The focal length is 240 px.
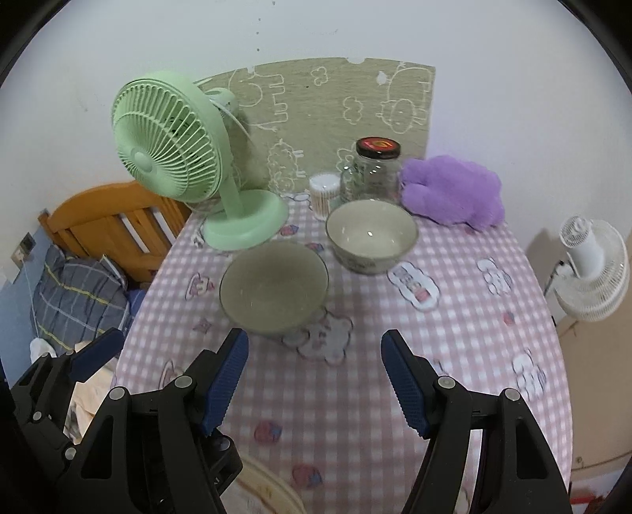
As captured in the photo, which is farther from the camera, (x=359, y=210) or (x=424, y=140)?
(x=424, y=140)

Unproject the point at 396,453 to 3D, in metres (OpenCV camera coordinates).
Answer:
(0.088, 0.194, 0.195)

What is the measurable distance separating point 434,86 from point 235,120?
34.3cm

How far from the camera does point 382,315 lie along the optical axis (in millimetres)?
306

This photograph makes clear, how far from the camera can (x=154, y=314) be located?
0.334 meters

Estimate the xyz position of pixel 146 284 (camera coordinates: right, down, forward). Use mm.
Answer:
(-676, 55, 816)

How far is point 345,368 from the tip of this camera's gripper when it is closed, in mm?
161

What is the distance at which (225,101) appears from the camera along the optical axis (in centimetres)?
29.2

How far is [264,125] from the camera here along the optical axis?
1.300ft

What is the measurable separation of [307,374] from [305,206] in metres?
0.322

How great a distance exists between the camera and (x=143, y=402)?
0.212 feet

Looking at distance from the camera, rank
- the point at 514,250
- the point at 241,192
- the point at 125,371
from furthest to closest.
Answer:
1. the point at 241,192
2. the point at 514,250
3. the point at 125,371

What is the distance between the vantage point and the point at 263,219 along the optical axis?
0.423 m

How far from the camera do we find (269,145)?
0.429m

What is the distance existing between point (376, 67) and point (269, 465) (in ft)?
1.894

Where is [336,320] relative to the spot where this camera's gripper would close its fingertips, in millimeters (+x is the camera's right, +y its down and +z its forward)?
(28, 27, 179)

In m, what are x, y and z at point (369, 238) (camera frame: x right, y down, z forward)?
(0.084, -0.049, 0.360)

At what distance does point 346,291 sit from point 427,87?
1.255 ft

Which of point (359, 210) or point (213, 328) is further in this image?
point (359, 210)

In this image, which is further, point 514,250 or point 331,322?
point 514,250

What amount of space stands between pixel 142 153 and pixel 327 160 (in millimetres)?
339

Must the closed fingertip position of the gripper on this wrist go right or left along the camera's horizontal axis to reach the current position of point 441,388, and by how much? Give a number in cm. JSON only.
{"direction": "right", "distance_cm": 4.3}

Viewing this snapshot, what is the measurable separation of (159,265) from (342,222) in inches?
27.38

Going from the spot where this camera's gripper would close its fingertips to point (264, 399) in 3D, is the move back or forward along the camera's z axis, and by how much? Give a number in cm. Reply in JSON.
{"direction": "forward", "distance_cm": 12.0}

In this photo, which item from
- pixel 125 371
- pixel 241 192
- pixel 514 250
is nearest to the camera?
pixel 125 371

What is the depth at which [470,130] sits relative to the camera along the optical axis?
342 mm

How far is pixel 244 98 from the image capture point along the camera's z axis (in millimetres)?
352
